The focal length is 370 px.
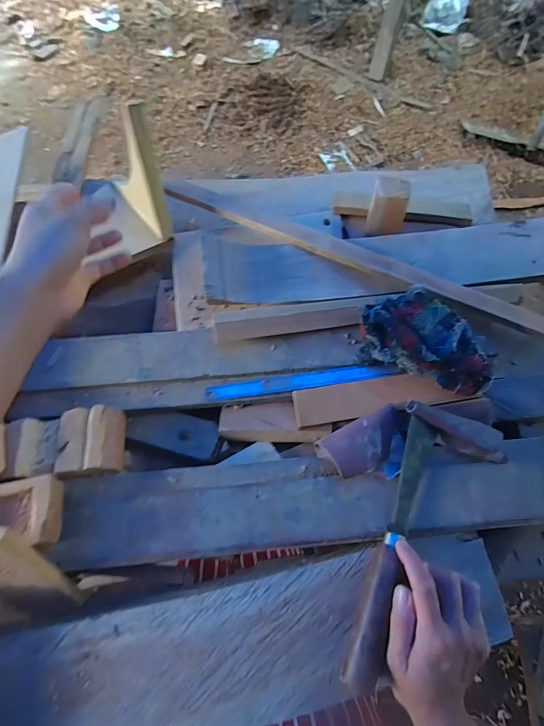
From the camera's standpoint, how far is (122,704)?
0.317 meters

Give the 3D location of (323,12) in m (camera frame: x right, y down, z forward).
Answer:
(0.260, -1.667, 1.975)

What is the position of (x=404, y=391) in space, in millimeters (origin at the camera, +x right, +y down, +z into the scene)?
(158, 37, 433)

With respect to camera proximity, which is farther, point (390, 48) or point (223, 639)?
point (390, 48)

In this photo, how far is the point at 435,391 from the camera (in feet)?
1.397

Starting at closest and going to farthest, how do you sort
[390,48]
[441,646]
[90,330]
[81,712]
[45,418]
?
[441,646], [81,712], [45,418], [90,330], [390,48]

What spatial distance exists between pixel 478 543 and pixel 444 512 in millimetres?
53

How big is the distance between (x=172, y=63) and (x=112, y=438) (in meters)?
2.128

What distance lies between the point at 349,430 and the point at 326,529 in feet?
0.352

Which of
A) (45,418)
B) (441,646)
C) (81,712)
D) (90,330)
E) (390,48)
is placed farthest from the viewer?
(390,48)

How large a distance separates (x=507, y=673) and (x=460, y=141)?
187.6 cm

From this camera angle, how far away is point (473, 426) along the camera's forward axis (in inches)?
15.47

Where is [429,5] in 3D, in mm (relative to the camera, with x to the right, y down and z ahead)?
(828, -1830, 2092)

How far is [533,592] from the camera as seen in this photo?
90.3 centimetres

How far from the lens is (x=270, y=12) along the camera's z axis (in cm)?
208.4

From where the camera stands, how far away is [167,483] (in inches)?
15.99

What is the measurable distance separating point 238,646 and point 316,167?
1691mm

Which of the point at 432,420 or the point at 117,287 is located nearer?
the point at 432,420

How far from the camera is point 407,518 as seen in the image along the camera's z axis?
1.192ft

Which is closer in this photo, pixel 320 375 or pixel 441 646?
pixel 441 646

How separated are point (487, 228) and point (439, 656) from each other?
1.666 feet

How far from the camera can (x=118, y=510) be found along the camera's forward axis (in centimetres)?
37.9

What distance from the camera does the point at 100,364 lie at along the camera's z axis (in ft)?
1.508
